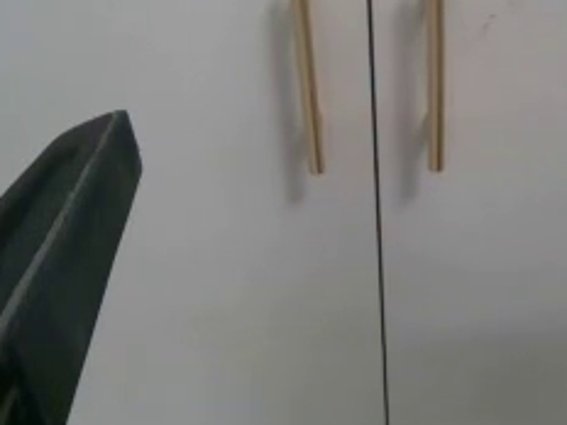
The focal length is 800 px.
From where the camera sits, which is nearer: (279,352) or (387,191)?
(387,191)

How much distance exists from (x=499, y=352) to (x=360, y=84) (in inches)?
11.09

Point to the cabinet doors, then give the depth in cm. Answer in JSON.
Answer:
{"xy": [360, 181], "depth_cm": 55.8}

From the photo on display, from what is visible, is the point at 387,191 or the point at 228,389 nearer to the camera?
the point at 387,191

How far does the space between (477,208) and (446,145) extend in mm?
62

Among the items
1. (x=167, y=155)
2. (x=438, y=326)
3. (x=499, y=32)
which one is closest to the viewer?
(x=499, y=32)

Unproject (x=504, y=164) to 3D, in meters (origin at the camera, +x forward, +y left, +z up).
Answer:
(0.540, -0.154, 0.033)

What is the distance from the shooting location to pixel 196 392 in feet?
2.34

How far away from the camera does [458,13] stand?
47.4 cm

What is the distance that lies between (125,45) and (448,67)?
7.97 inches

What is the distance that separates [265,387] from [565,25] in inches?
15.70

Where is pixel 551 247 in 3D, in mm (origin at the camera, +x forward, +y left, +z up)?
(584, -201, -27)

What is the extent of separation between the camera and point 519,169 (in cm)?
54.2

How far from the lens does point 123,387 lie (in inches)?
28.04

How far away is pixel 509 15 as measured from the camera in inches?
18.57

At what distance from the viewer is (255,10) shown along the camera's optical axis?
48.5cm

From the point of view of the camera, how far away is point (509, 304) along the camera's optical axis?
62.3cm

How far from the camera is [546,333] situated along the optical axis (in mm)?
641
